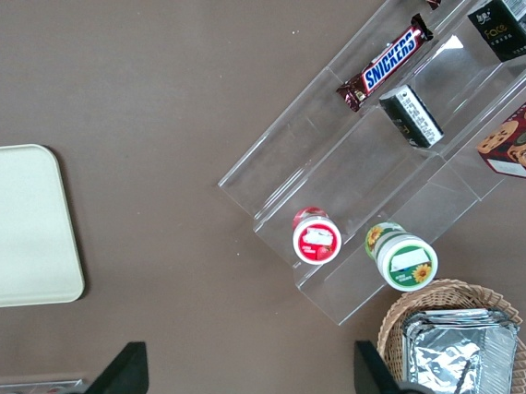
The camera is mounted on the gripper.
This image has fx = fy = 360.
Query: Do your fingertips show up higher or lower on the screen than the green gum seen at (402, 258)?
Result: The fingertips are lower in the 2D image.
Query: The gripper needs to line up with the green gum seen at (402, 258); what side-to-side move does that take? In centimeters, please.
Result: About 13.2 centimeters right, I think.
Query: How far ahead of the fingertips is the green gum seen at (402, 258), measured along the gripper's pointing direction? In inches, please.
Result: 7.5 inches along the approach axis.
